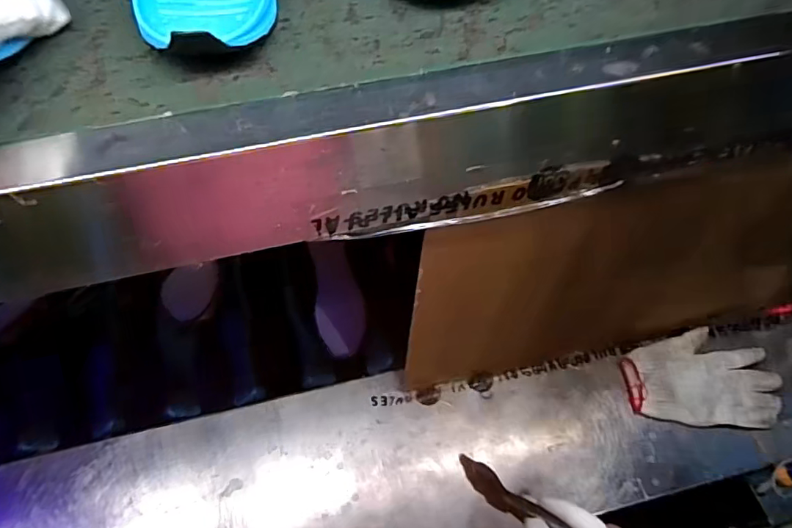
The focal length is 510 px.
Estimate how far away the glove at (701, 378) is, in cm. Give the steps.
Endpoints: (622, 374), (782, 380)
Physical size ≈ 21.1 cm
Size in the image = √((782 - 622)² + (380 - 374)²) = 160 px
Depth = focal length × physical size / size in the image = 510 × 21.1 / 160 = 67.3 cm
